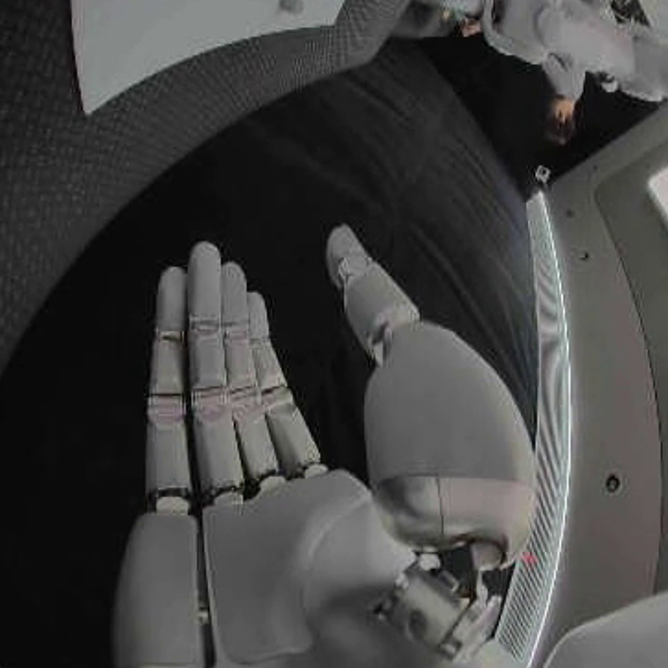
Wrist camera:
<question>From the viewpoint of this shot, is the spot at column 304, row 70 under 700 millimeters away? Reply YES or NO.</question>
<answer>YES.</answer>
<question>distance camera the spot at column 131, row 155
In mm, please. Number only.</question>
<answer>169</answer>
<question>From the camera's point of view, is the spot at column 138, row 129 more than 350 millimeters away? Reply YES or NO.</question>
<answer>NO.</answer>
